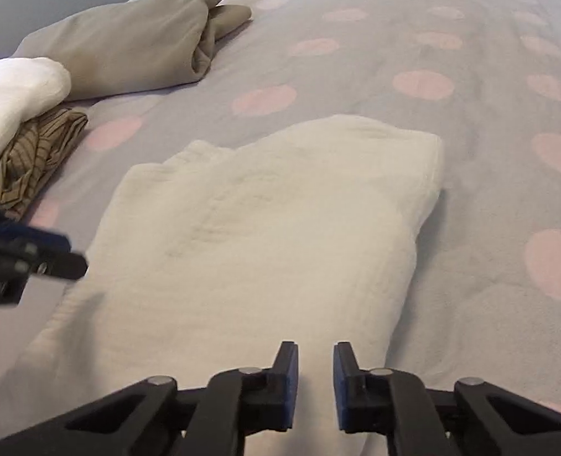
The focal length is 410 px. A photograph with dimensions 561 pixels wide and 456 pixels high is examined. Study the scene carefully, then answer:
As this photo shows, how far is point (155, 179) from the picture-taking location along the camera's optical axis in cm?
33.8

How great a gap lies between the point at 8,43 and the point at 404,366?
1.894m

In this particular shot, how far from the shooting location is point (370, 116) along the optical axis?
0.420 m

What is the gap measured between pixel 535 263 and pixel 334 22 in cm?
51.5

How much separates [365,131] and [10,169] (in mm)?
369

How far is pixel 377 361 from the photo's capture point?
19.8cm

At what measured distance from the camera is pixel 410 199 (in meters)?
0.265

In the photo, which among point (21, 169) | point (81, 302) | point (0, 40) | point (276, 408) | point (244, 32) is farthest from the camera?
point (0, 40)

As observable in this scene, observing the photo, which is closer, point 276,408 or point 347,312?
point 276,408

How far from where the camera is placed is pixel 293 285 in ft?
0.757

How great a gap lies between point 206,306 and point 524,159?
32.2 cm

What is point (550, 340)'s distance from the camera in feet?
0.756

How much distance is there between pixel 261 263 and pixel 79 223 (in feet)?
0.762

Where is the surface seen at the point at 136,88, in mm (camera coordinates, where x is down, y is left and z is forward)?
(-193, 200, 528)

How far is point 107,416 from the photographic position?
75 millimetres

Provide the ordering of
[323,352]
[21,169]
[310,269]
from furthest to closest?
1. [21,169]
2. [310,269]
3. [323,352]

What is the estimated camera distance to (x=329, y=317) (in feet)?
0.692

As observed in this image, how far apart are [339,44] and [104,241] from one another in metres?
0.431

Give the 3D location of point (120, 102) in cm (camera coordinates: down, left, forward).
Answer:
(-17.5, 22.4, 52.9)

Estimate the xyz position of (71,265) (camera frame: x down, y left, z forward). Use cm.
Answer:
(2.0, 12.3, 22.0)

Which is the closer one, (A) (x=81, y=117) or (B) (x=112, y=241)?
(B) (x=112, y=241)

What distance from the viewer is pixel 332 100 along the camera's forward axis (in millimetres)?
449
